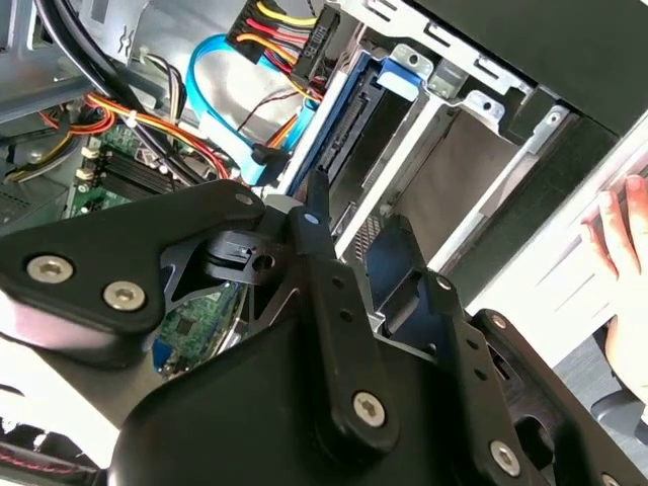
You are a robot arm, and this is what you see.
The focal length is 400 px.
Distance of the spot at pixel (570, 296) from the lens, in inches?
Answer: 16 inches
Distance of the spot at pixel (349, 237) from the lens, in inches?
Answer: 8 inches
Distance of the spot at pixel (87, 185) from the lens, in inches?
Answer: 13 inches
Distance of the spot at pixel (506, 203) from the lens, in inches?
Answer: 7 inches
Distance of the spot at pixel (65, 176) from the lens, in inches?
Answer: 14 inches
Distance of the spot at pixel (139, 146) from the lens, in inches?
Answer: 13 inches
